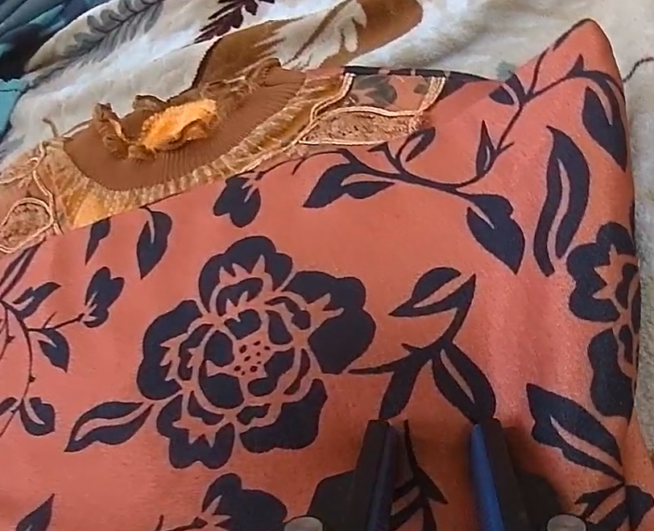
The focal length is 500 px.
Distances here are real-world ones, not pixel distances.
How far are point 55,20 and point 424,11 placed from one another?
1.668 ft

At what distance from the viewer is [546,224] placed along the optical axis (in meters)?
0.122

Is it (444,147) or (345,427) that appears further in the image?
(444,147)

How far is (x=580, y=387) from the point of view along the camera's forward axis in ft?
0.334

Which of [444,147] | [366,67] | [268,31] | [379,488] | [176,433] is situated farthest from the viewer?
[268,31]

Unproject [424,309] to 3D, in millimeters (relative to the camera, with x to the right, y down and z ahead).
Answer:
(27, 12, 134)

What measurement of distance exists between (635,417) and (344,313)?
0.278 feet

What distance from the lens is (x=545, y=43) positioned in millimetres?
218

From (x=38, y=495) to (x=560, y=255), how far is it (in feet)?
0.595

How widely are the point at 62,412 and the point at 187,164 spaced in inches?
4.84

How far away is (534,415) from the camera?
0.106 metres

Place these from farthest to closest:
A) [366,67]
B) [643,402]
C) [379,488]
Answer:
[366,67] → [643,402] → [379,488]

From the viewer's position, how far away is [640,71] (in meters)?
0.180

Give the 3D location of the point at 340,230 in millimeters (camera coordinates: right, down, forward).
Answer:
(4, -11, 161)

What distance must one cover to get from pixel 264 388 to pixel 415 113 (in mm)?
125

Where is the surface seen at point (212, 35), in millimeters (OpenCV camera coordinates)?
(-99, -184, 364)

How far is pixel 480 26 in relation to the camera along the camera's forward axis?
23.3 centimetres

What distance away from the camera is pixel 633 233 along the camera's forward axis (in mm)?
114

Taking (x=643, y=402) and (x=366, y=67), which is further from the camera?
(x=366, y=67)

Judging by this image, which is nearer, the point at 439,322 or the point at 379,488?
the point at 379,488

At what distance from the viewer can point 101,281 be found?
0.187m

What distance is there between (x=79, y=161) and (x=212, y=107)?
3.41 inches

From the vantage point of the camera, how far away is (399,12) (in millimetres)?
263
